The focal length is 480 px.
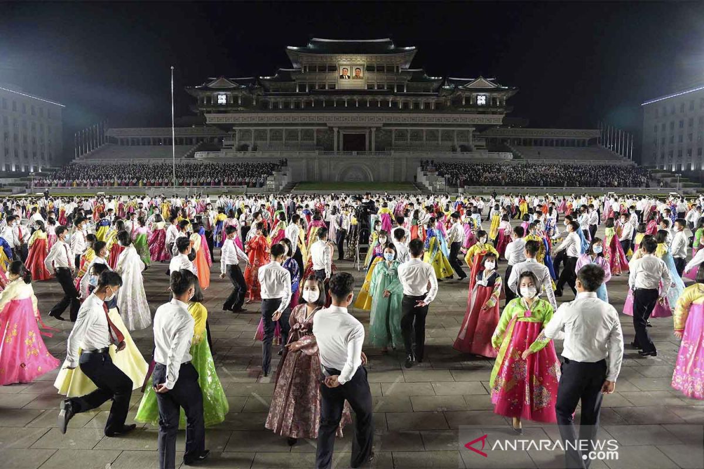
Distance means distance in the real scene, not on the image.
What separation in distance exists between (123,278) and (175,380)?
5054 mm

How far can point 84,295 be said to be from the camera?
6984 millimetres

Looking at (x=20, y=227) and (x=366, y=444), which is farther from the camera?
(x=20, y=227)

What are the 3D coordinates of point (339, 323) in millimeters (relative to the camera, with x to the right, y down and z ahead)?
(-91, 646, 3469)

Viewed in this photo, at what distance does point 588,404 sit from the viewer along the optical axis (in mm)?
3736

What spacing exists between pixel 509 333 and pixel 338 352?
1.94m

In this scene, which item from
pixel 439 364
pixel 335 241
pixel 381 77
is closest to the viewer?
pixel 439 364

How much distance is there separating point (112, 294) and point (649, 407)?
5.48 m

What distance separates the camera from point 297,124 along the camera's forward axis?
175 ft

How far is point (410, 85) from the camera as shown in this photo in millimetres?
60188

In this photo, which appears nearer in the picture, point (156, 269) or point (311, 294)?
point (311, 294)

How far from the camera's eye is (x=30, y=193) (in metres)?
38.3

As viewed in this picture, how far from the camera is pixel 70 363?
403 centimetres

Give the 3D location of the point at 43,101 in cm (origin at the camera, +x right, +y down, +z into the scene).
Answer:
(-4083, -1768, 6366)

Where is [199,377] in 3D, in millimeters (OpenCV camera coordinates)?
(-1356, 1272, 4281)

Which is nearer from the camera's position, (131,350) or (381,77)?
(131,350)

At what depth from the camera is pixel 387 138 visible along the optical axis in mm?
53875

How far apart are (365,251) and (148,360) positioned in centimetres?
983

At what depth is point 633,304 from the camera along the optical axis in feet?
21.6

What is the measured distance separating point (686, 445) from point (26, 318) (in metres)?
7.04

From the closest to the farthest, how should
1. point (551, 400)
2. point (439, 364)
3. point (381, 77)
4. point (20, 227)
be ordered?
point (551, 400) → point (439, 364) → point (20, 227) → point (381, 77)

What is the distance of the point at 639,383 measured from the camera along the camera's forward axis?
568 centimetres

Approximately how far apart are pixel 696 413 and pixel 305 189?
3905cm
